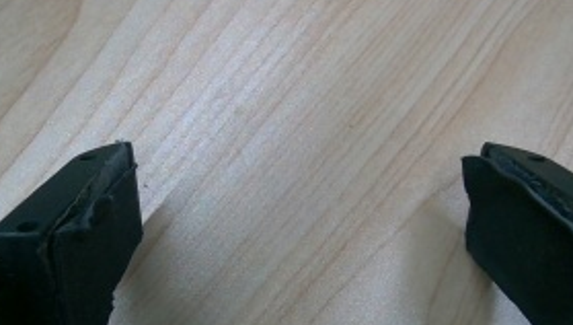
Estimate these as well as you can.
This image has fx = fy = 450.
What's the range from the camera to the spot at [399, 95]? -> approx. 120mm
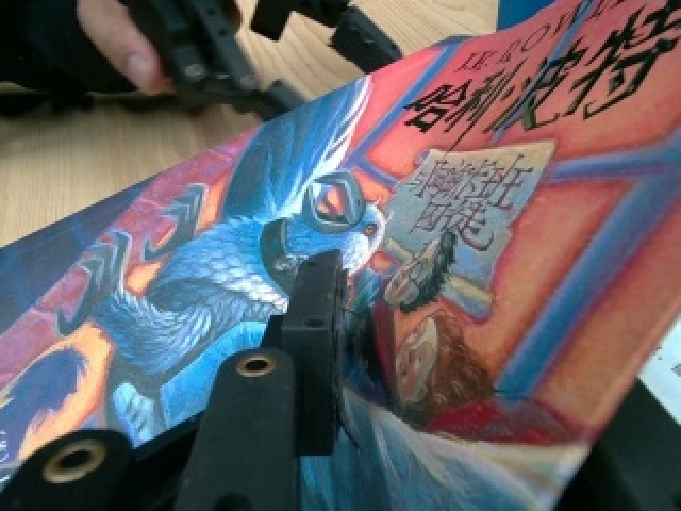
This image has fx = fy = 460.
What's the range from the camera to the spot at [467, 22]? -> approx. 337mm
